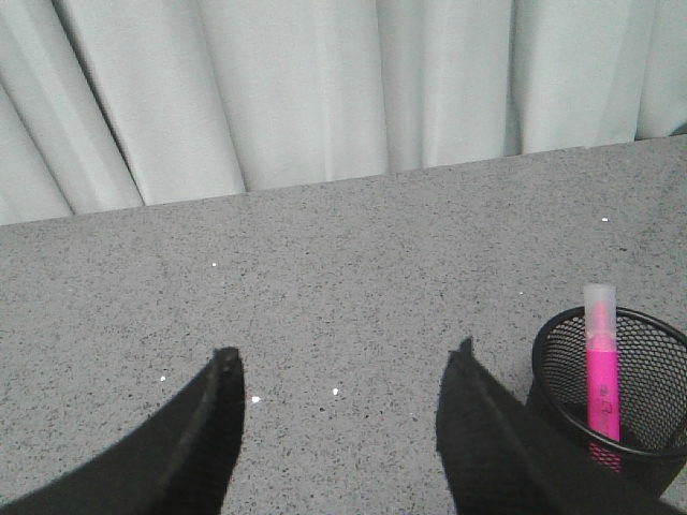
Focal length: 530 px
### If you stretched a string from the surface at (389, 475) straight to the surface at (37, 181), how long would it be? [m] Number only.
0.430

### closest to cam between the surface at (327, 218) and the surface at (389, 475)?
surface at (389, 475)

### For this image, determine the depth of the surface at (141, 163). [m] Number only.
0.523

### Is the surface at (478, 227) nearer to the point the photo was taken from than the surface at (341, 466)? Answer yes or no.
no

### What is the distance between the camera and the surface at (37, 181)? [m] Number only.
0.522

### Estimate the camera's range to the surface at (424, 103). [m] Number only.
0.543

